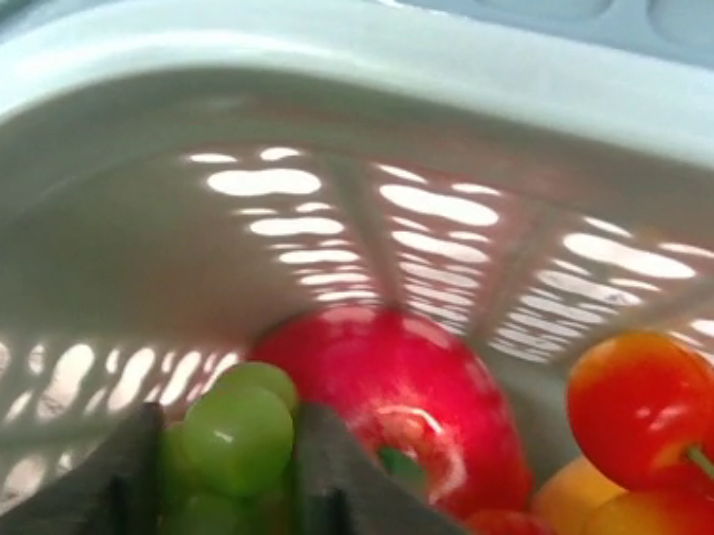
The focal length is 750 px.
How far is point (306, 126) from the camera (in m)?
0.075
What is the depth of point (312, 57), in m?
0.063
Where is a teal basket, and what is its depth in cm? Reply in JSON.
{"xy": [226, 38], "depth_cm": 6.4}
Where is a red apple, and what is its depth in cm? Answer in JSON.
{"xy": [414, 399], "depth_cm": 15.8}
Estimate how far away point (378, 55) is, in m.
0.062
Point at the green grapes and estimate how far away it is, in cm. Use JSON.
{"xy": [232, 437], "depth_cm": 12.0}
